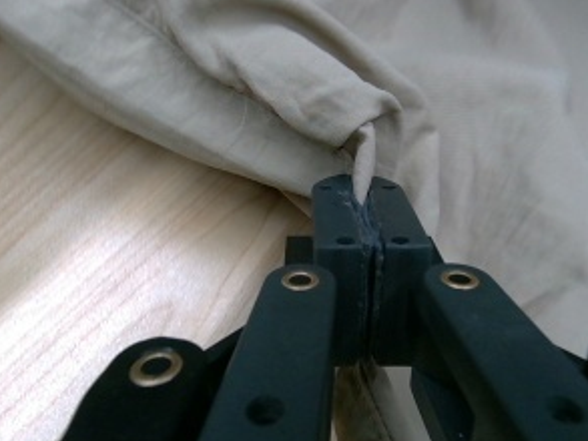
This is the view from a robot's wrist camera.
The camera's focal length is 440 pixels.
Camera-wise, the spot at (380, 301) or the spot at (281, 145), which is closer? the spot at (380, 301)
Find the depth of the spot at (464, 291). 7.3 cm
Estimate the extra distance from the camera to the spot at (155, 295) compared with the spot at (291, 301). 5.0 cm
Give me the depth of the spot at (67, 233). 13.2 cm
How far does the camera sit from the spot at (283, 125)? 12.4 cm
